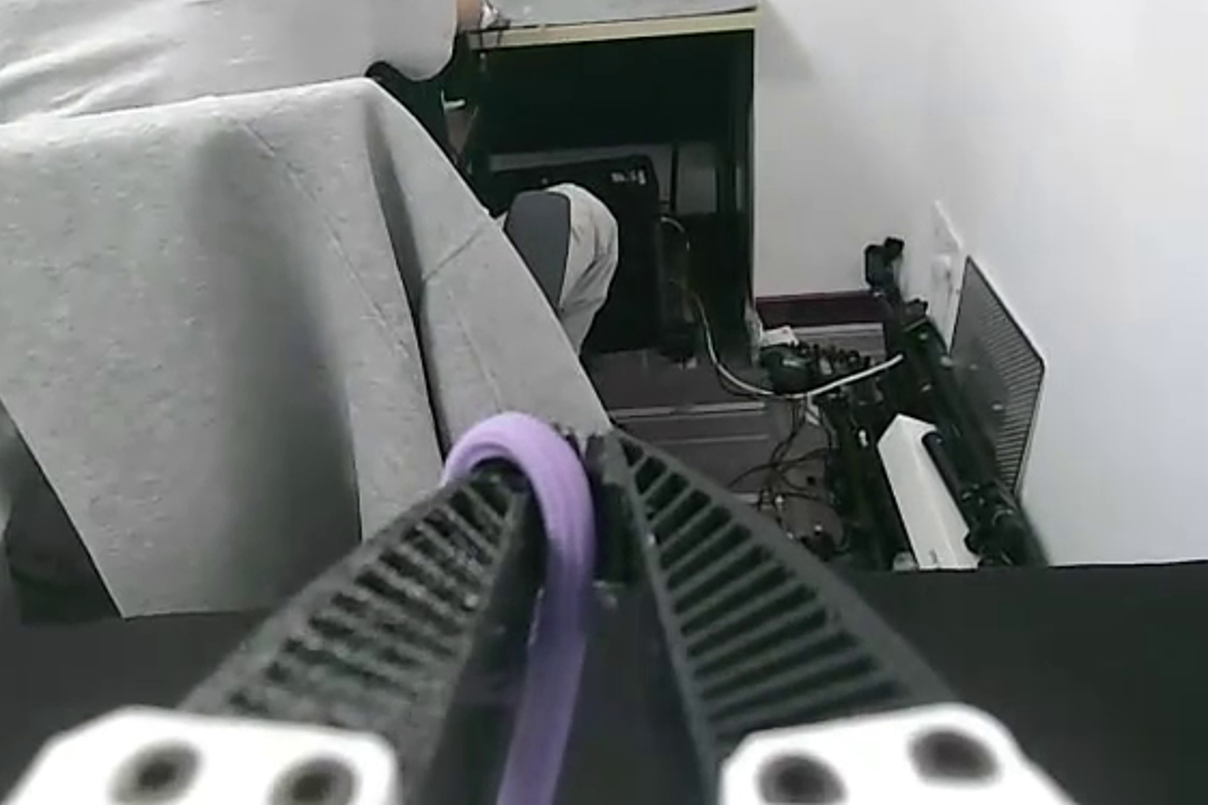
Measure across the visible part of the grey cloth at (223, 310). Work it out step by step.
Physical size: about 30.7 cm
Edges: (14, 419), (461, 187)
Size in pixels = sqrt((461 - 14)^2 + (419 - 187)^2) = 504 px
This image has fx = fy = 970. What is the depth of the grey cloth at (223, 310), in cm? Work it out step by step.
Depth = focal length * physical size / size in pixels = 970 * 30.7 / 504 = 59.1 cm
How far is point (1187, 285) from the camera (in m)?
0.870
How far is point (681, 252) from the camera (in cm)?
193.5
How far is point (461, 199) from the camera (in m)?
0.613
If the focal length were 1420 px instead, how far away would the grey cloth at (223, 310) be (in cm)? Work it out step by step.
Depth = focal length * physical size / size in pixels = 1420 * 30.7 / 504 = 86.5 cm
